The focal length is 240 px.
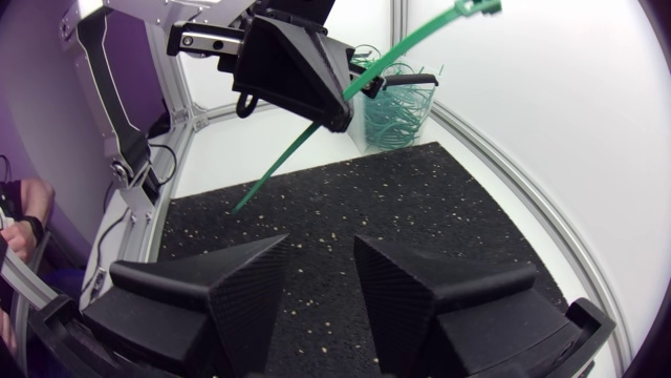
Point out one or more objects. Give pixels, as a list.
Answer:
- transparent bin (369,126)

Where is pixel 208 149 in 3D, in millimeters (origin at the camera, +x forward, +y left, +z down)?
(561, 303, -71)

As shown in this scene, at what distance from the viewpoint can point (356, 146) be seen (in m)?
0.515

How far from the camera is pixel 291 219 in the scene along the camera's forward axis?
0.361 m

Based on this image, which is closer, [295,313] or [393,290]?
[393,290]

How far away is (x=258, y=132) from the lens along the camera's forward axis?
602 millimetres

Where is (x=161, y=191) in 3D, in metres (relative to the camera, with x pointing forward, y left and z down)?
(0.387, 0.320, 0.028)

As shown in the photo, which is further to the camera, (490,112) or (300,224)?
(490,112)

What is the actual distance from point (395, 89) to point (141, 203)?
510 millimetres

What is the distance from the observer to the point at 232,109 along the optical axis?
68.3cm

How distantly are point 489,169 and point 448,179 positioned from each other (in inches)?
5.38

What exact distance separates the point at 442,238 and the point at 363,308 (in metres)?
0.156

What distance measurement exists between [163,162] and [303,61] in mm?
536

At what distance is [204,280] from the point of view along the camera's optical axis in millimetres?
43

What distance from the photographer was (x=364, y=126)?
1.445 feet

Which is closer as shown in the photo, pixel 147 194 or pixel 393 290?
pixel 393 290

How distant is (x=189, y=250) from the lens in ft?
1.046

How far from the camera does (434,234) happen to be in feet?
1.047
